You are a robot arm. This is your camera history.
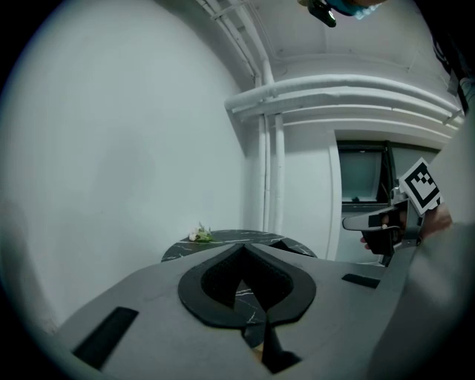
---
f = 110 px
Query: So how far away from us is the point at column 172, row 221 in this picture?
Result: ~23.9 inches
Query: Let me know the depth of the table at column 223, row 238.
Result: ~29.4 inches
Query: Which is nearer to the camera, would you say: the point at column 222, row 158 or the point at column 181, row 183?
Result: the point at column 181, row 183
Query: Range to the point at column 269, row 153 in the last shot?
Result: ~44.8 inches
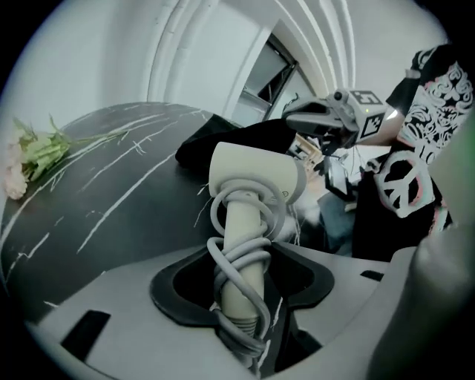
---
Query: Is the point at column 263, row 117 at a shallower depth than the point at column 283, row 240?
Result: no
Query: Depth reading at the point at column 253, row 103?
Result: ~54.7 inches
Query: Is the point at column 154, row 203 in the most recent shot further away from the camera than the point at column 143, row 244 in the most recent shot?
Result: yes
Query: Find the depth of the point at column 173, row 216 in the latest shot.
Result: ~4.5 inches
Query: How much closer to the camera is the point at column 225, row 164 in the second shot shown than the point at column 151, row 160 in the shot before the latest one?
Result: 15.2 inches
